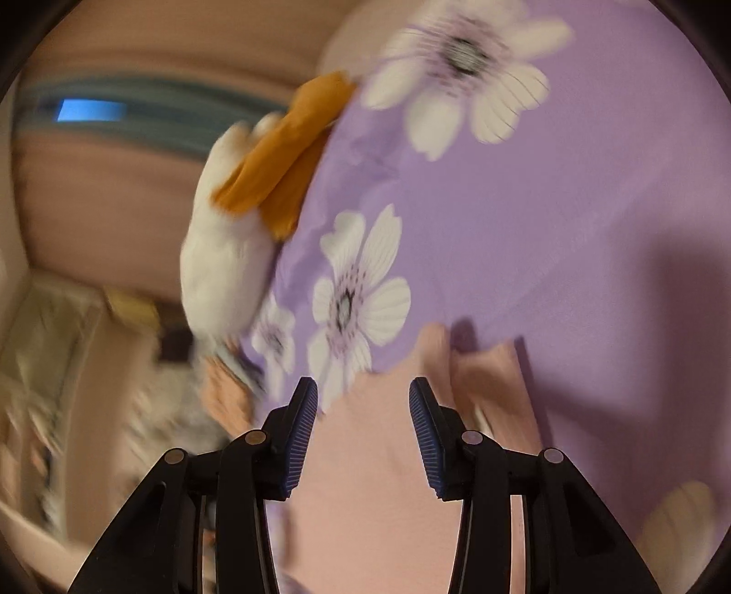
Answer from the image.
The depth of pixel (186, 108) is 28.2 in.
The camera is separated from pixel (552, 374) by 4.7 in.
The picture puts pixel (371, 394) at a depth of 9.6 in.
In the real scene, pixel (323, 284) and pixel (552, 374) are separated by 14.0 in, point to point.
Pixel (515, 509) appears at a camera distance of 4.1 in.
The distance from the camera to pixel (290, 182) is 15.3 in.
